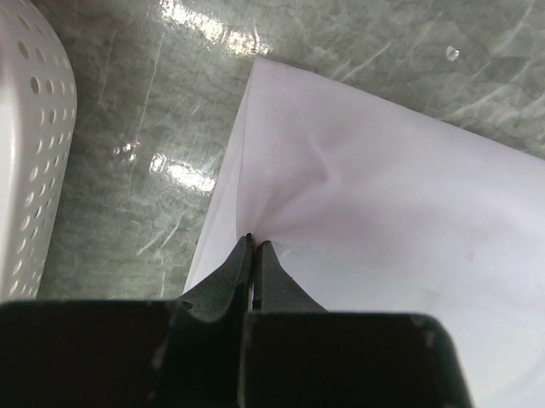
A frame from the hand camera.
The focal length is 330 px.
[request] What distance separates the spot at pixel (421,100) from the spot at pixel (240,23)?
[A] 51mm [B] 72mm [C] 103mm
[reply] [C] 103mm
[request] How far does the camera sit from the spot at pixel (519,359)?
[A] 849mm [B] 248mm [C] 459mm
[reply] [B] 248mm
[request] What distance separates the spot at pixel (376,44) from the camera?
[A] 369mm [B] 808mm [C] 169mm
[reply] [C] 169mm
[request] From this vantage point, how far off is the spot at pixel (421,100)?
[A] 179mm [B] 395mm [C] 121mm [D] 266mm
[reply] [A] 179mm
[request] Measure the straight-line distance from the spot at pixel (300,73) to the spot at pixel (376,44).
[A] 78mm [B] 42mm [C] 146mm [D] 22mm
[reply] [B] 42mm
